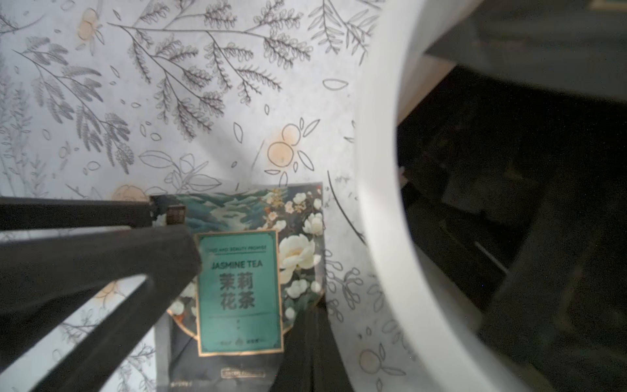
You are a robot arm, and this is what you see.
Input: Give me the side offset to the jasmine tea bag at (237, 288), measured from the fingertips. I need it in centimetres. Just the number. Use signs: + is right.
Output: -3.3
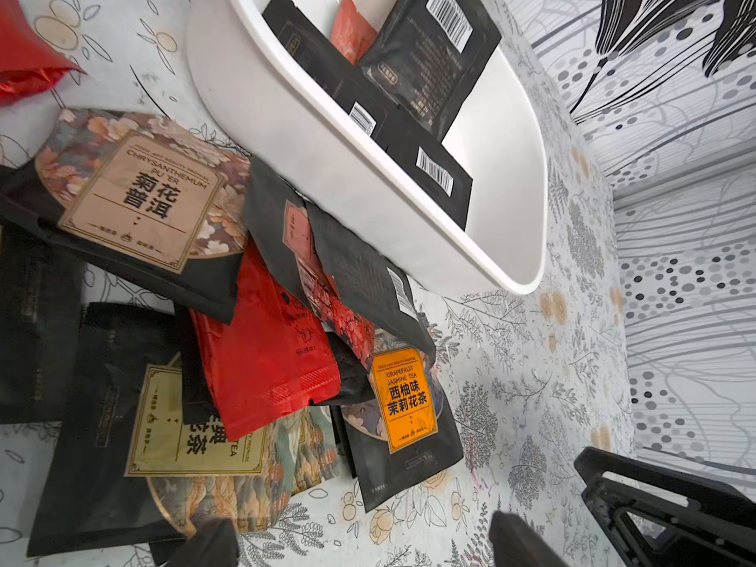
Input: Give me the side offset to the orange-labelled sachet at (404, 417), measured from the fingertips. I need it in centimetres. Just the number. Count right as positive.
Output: +2.7
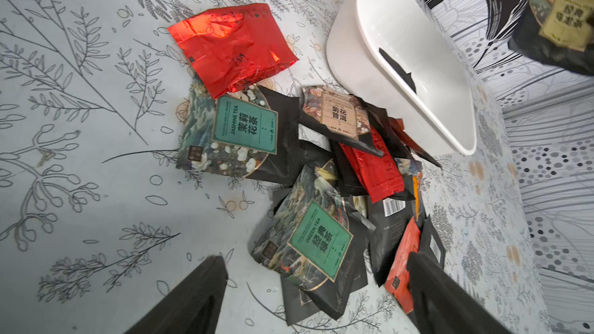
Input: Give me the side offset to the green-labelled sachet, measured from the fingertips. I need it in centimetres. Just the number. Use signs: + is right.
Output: +0.7
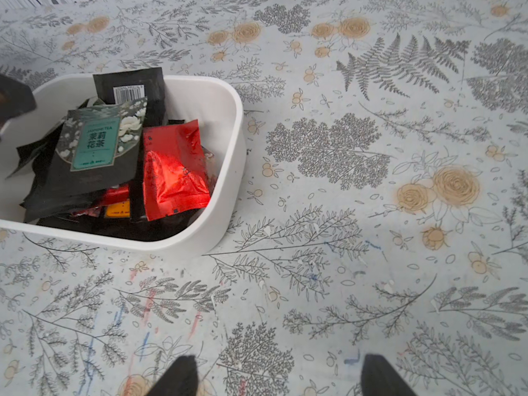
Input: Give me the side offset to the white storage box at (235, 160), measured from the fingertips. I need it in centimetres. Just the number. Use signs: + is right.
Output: -4.0
